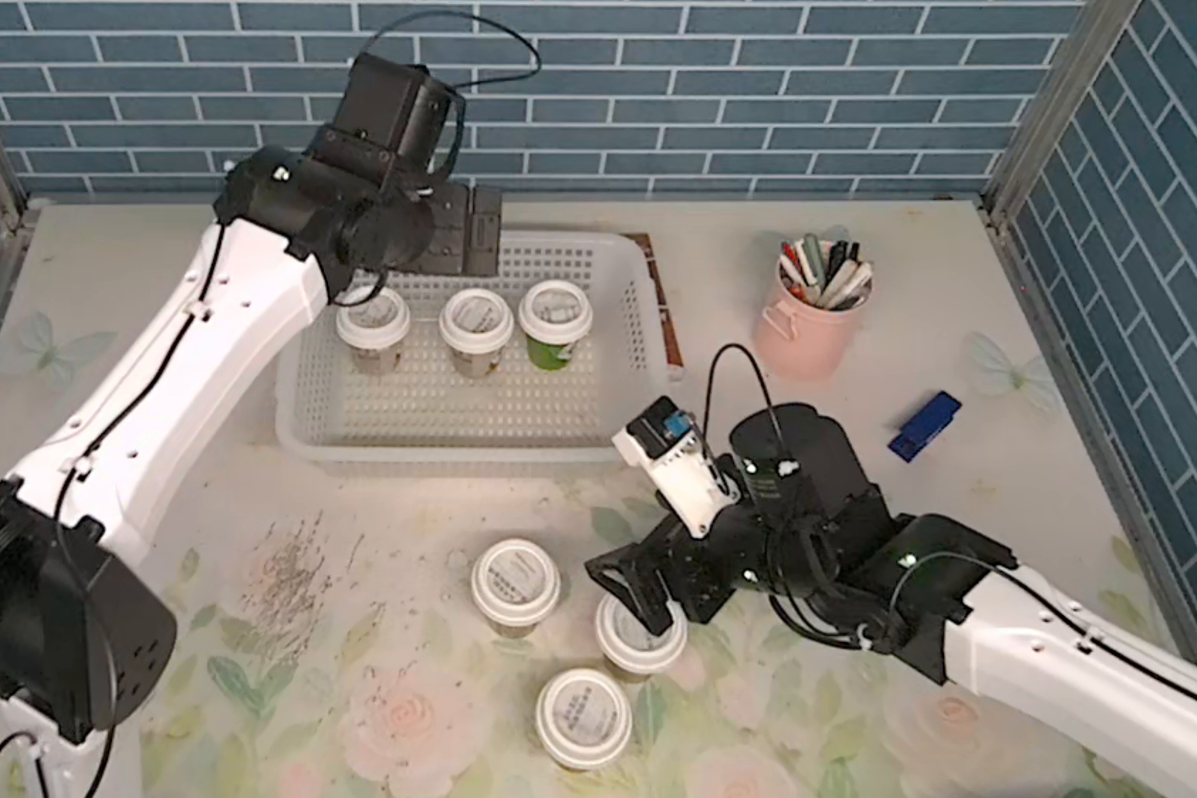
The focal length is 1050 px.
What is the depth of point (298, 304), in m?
0.554
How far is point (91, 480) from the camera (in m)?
0.478
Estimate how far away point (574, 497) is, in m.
0.984
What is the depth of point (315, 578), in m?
0.934
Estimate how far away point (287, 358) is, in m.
0.967
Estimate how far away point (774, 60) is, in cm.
112.5
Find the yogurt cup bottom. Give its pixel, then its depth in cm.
(584, 716), 79.3 cm
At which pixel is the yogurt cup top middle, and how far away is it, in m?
(513, 585), 0.863 m
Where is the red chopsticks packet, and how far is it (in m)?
(672, 337), 1.097 m
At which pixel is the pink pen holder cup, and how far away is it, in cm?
(804, 334), 101.4 cm
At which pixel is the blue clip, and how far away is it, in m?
(940, 408), 1.035 m
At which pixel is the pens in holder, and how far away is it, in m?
(829, 273), 1.039 m
